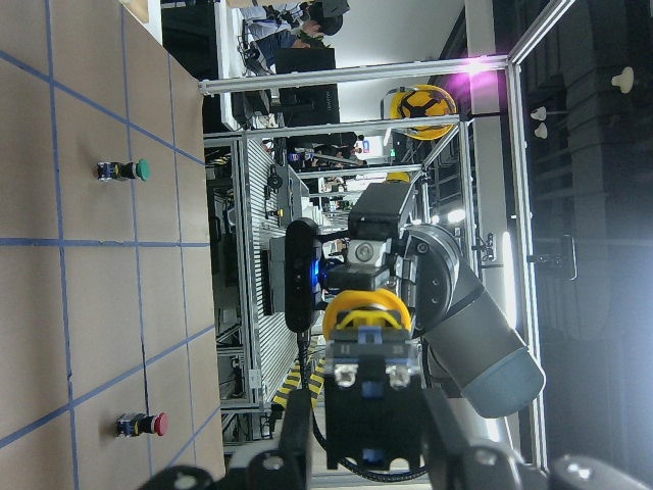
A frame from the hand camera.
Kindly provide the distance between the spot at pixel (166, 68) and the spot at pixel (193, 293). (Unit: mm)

Somewhere around 568 mm.

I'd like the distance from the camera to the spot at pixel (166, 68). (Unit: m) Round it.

Somewhere near 1.16 m.

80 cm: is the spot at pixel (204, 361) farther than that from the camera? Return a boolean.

true

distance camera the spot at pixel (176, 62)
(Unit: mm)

1224 mm.

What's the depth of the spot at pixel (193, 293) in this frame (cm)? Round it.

It's roughly 125 cm from the lens.

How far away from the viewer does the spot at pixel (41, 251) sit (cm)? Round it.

Approximately 66 cm.

